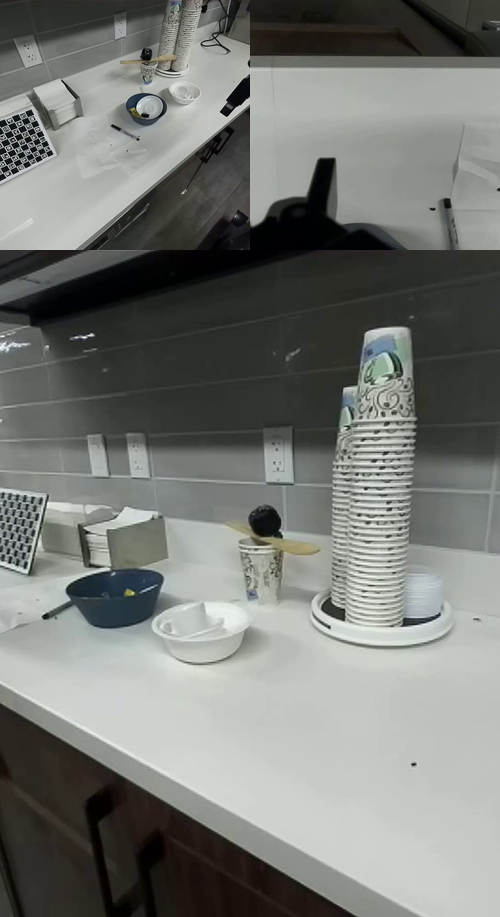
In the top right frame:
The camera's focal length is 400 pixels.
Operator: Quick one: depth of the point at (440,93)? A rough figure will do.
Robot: 17 in
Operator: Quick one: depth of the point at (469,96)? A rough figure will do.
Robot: 17 in
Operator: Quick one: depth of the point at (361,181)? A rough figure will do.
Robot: 18 in
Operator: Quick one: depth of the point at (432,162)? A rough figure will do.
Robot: 18 in
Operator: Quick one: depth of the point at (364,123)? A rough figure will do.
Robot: 17 in
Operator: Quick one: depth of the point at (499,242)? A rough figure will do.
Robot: 21 in
